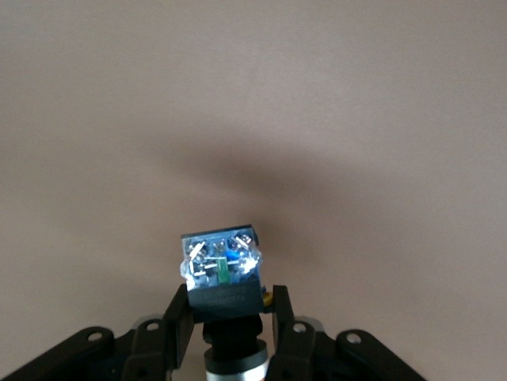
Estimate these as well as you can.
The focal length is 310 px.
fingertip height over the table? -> 0.121 m
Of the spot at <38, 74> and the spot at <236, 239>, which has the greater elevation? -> the spot at <236, 239>
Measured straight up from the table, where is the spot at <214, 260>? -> 0.134 m
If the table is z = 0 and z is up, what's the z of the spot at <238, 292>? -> 0.141 m
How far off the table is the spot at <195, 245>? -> 0.129 m
